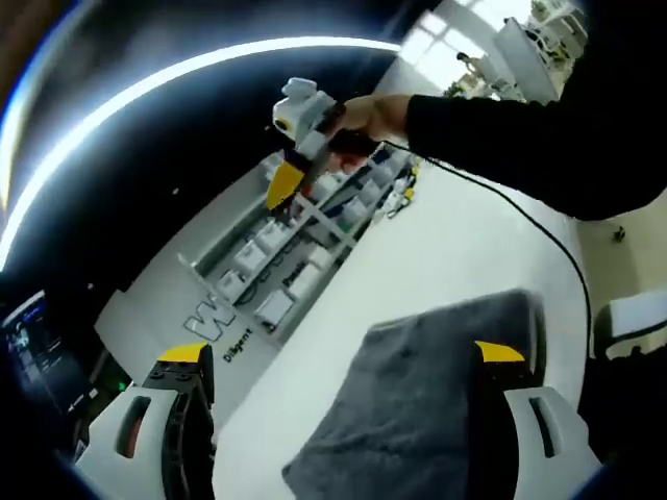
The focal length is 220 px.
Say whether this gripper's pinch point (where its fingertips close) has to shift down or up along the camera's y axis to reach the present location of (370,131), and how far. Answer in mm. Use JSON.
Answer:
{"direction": "up", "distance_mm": 210}

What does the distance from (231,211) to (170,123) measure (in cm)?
164.8

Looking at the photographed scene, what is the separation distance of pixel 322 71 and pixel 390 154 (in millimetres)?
2327

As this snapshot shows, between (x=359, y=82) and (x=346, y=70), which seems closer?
(x=346, y=70)

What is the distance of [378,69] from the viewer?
402.2 centimetres

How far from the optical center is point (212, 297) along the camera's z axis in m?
2.409

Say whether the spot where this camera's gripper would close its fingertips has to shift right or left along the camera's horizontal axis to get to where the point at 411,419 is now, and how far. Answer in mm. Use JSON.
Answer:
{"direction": "right", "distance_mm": 86}

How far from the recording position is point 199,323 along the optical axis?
2215 millimetres

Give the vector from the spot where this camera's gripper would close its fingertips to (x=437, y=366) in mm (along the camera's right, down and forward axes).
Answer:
(123, 91, 97)

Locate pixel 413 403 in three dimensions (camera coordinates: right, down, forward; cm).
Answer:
(9.0, 18.4, 20.6)

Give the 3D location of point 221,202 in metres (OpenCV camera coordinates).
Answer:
(-1.716, -0.687, 2.911)

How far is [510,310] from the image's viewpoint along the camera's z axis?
17.7cm

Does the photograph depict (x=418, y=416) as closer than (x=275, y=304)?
Yes

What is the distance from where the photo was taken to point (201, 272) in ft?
7.288

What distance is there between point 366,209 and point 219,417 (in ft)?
11.353

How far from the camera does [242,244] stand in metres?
2.775

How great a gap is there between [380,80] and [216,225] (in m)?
5.206

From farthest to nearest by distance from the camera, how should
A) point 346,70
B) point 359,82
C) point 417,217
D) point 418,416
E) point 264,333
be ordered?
point 359,82 > point 346,70 > point 264,333 > point 417,217 > point 418,416

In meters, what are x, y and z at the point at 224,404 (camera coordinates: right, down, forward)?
(-1.358, 1.870, 1.915)

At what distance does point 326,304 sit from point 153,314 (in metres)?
2.533

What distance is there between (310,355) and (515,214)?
0.665 meters

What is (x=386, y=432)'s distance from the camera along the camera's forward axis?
0.195 metres

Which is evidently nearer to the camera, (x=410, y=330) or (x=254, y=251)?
(x=410, y=330)

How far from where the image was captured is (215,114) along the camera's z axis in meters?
1.883

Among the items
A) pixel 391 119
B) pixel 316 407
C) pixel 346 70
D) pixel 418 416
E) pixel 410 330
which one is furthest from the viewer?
pixel 346 70

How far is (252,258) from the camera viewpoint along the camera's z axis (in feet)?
7.098

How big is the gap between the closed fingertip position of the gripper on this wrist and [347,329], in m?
0.472
